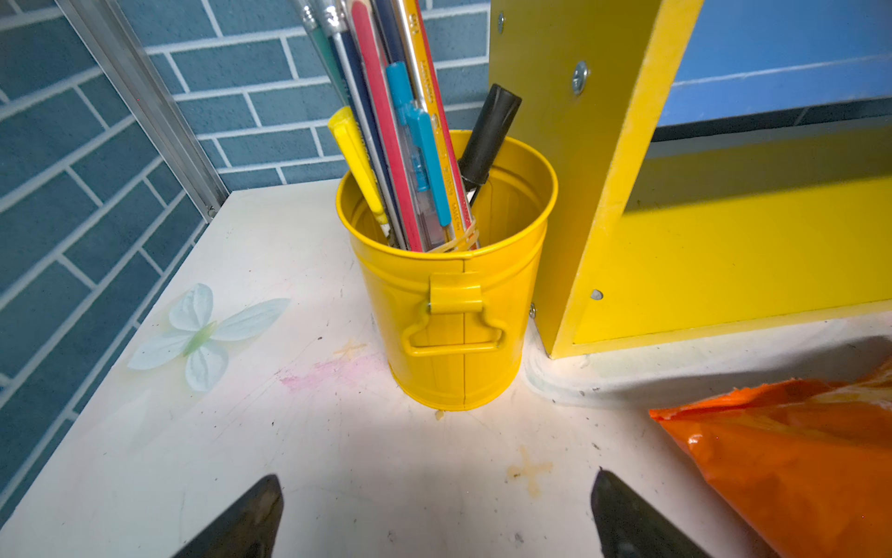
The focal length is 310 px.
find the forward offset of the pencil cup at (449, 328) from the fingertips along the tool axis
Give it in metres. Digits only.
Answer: 0.054
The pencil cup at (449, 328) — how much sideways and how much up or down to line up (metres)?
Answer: 0.008 to the right, 0.019 up
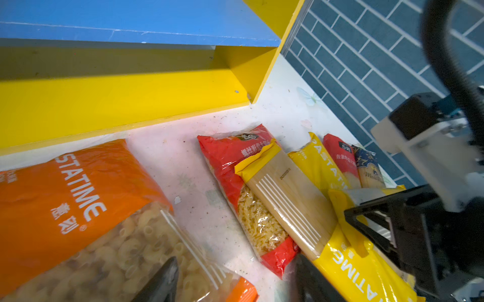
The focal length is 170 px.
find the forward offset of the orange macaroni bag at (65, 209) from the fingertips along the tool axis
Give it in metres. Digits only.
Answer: 0.059
